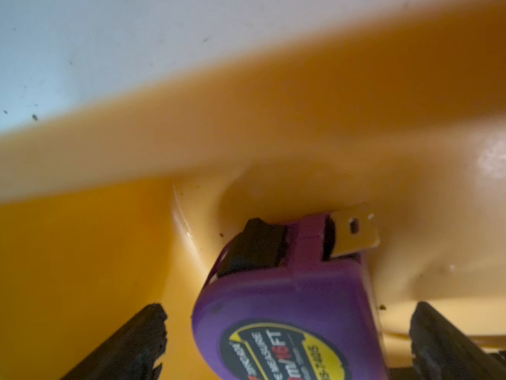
Query: Distance, please: fingertips to the purple tape at (284, 355). Tell me briefly.
Result: It measures 0.014 metres.
